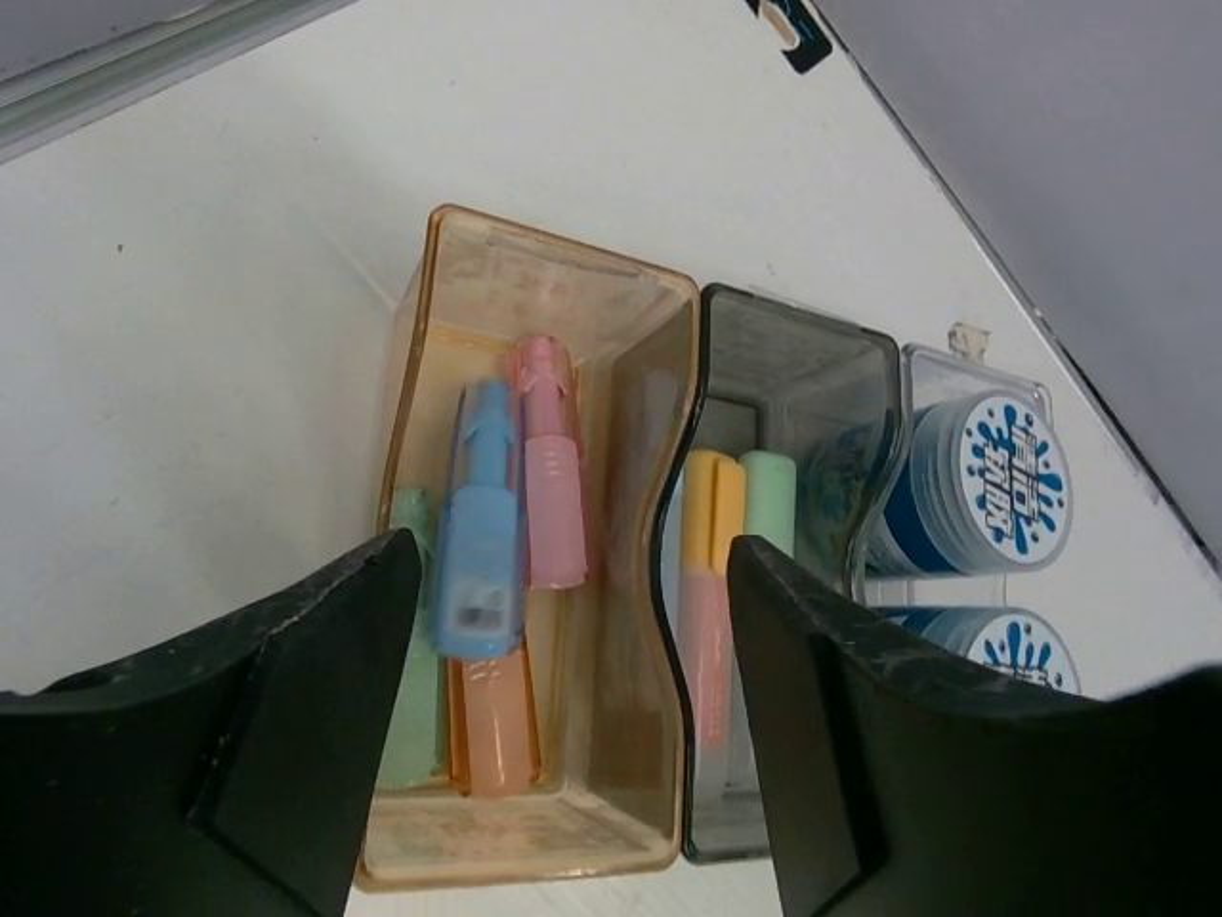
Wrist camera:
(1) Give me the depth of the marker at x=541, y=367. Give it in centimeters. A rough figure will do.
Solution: 25 cm
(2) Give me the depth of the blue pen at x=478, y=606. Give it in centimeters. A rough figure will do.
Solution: 20 cm
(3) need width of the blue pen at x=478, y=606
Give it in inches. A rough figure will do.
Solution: 1 in
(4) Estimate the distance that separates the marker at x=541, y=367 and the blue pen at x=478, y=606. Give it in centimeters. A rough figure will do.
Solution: 9 cm
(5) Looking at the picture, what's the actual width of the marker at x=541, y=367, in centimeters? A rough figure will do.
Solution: 2 cm
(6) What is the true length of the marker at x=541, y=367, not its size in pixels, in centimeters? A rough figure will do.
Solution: 8 cm
